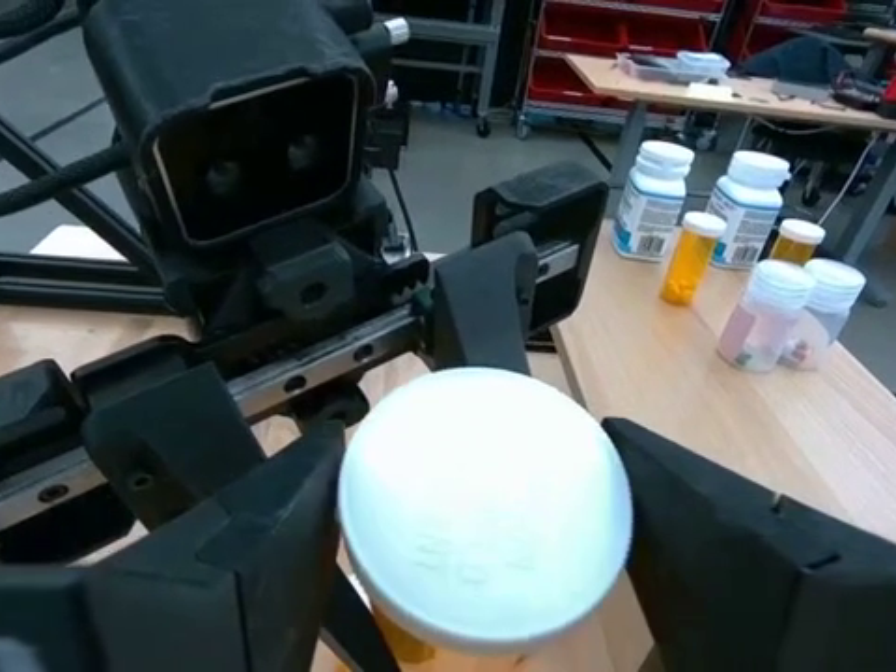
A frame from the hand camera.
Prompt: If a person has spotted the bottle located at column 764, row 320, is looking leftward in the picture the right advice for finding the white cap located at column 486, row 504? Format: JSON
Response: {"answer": "yes"}

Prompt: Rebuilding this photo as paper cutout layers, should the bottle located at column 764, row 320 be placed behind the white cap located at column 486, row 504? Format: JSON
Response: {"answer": "yes"}

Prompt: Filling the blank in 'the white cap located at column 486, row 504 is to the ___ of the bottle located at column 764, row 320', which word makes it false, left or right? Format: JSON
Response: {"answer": "right"}

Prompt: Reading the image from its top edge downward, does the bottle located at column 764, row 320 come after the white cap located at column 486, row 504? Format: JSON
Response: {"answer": "no"}

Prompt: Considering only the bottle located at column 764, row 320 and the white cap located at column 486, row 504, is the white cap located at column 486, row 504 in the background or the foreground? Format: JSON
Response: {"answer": "the foreground"}

